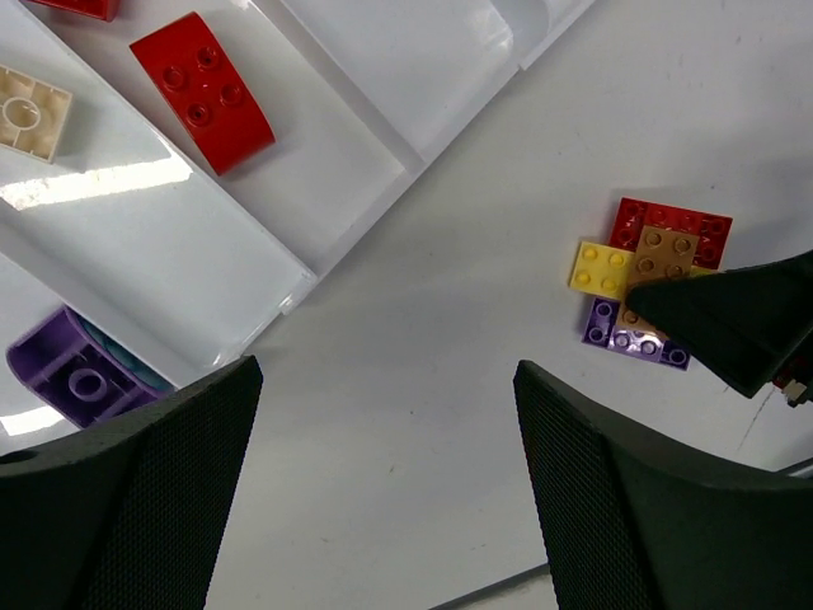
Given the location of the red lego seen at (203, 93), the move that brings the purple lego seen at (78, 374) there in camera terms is 57 millimetres right, 120 millimetres up and 6 millimetres back.
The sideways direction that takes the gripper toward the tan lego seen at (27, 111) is left.
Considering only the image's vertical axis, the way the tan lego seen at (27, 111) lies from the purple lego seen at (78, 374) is up.
